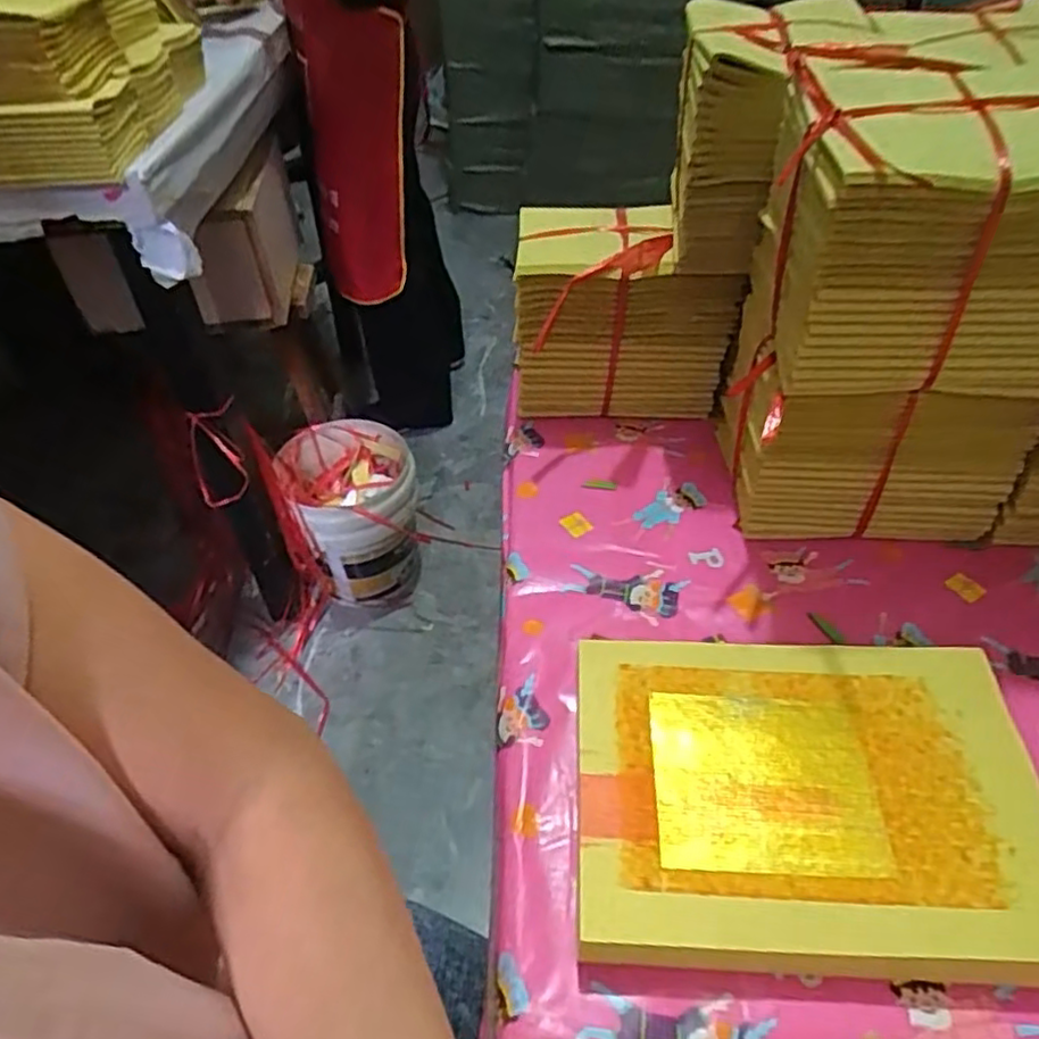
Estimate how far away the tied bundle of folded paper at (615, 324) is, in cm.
60.0
